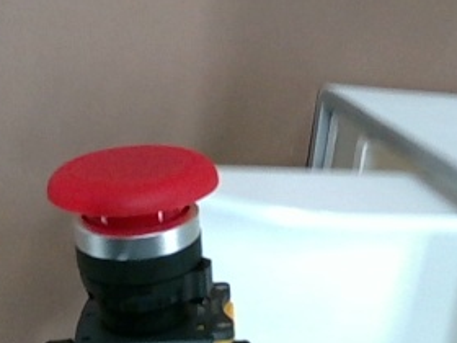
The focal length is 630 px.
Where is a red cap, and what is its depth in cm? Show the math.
Position in the image: (131, 190)
Edge pixels: (48, 190), (212, 190)
Apparent span = 212 - 48 = 164 px
Physical span ≈ 3.7 cm
Depth = focal length × physical span / apparent span = 630 × 3.7 / 164 = 14.2 cm
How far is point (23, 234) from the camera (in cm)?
44.8
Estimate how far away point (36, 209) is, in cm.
44.3
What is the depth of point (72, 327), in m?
0.47
